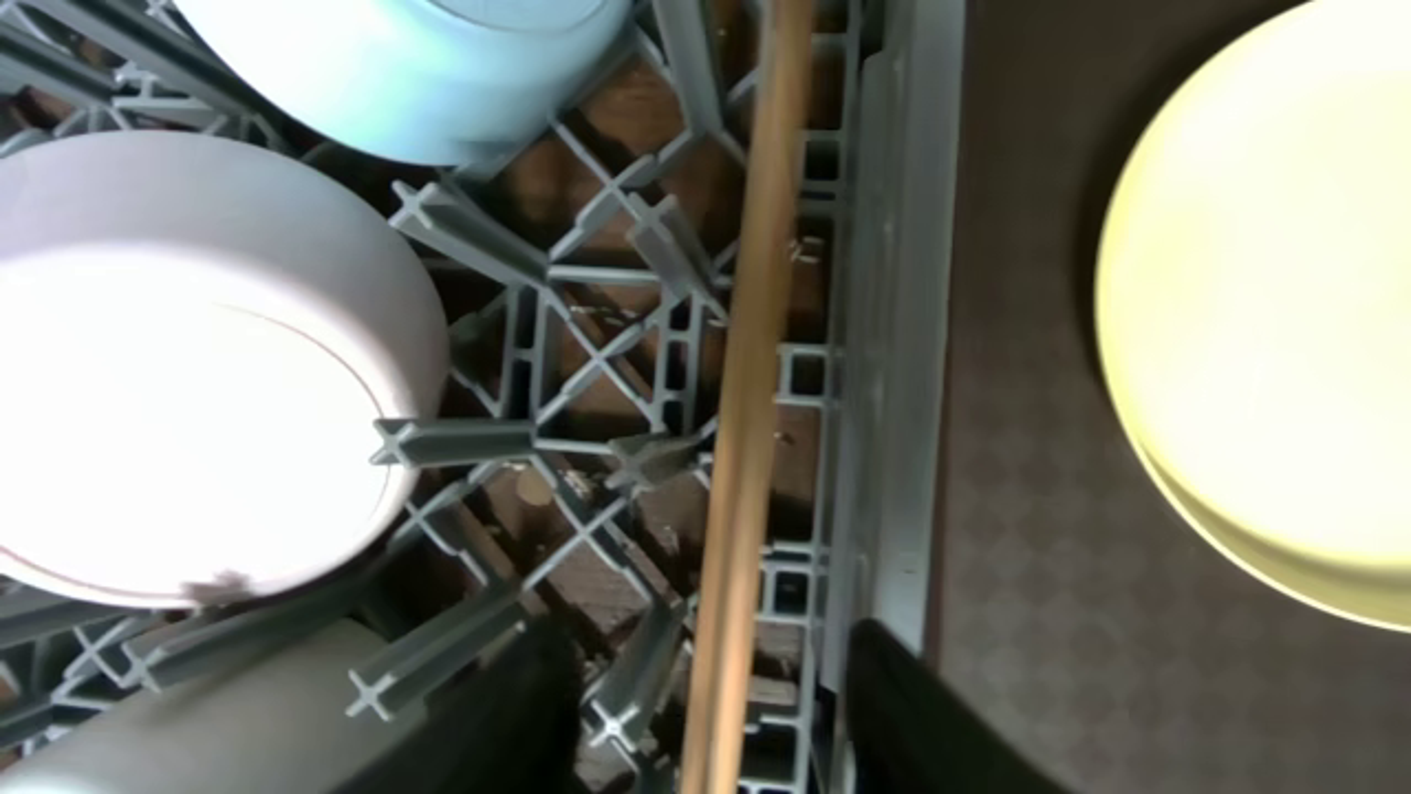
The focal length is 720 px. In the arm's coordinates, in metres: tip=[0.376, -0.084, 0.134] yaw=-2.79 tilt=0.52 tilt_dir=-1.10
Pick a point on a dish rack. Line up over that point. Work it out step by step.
Dish rack: at (845, 572)
Where the gripper would land: (737, 526)
Error right in the image ≈ 0.029 m
Error up in the image ≈ -0.004 m
Image right, in the arm's axes = (cos(yaw), sin(yaw)) = (cos(-2.79), sin(-2.79)) = (-0.939, -0.344)
Image up, in the arm's axes = (-sin(yaw), cos(yaw)) = (0.344, -0.939)
Move = error right × image right + error up × image up = 0.029 × (-0.939, -0.344) + (-0.004) × (0.344, -0.939) = (-0.029, -0.006) m
Target = tip + move = (0.376, -0.084) + (-0.029, -0.006) = (0.347, -0.090) m
Length of the move = √((-0.029)² + (-0.006)²) = 0.030 m
Lined up before moving (within 0.02 m)? 0.030 ≥ 0.02, so no
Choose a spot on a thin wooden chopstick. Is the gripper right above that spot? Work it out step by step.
Thin wooden chopstick: at (785, 47)
Where the gripper would land: (737, 526)
Error right in the image ≈ 0.014 m
Error up in the image ≈ 0.143 m
Image right, in the arm's axes = (cos(yaw), sin(yaw)) = (cos(-2.79), sin(-2.79)) = (-0.939, -0.344)
Image up, in the arm's axes = (-sin(yaw), cos(yaw)) = (0.344, -0.939)
Move = error right × image right + error up × image up = 0.014 × (-0.939, -0.344) + 0.143 × (0.344, -0.939) = (0.036, -0.139) m
Target = tip + move = (0.376, -0.084) + (0.036, -0.139) = (0.412, -0.223) m
Length of the move = √(0.036² + (-0.139)²) = 0.144 m
Lined up (within 0.02 m)? 0.144 ≥ 0.02, so no
